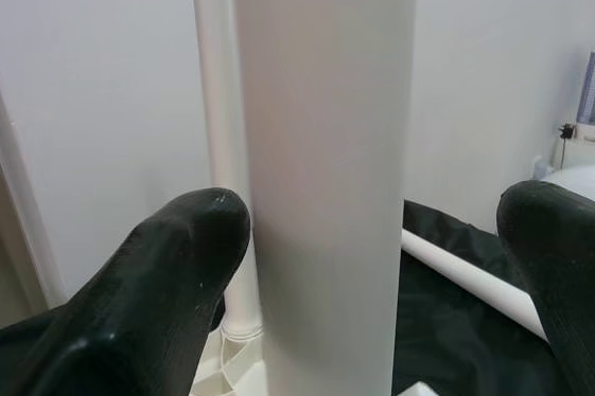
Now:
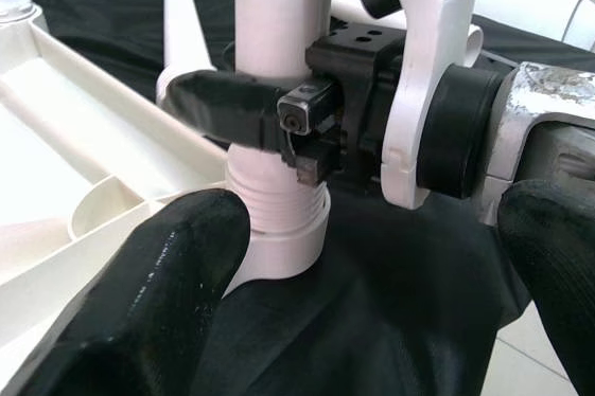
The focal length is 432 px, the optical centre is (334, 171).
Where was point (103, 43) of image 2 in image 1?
hidden
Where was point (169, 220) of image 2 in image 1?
on the gripper
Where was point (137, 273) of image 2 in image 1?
on the gripper
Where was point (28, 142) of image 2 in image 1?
out of view
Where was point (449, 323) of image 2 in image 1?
out of view
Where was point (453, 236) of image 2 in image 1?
out of view
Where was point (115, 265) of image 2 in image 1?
on the gripper
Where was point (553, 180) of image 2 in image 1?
out of view
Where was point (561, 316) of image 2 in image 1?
on the gripper
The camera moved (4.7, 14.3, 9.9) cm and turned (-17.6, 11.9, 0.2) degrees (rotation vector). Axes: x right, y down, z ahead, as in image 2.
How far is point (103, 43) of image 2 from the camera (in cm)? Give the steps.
Match in image 1: hidden, so can't triangulate
Depth by eye ~ 36.7 cm
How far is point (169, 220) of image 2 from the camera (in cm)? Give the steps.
Match in image 1: it moves with the camera, so can't triangulate
Depth by eye ~ 7.4 cm
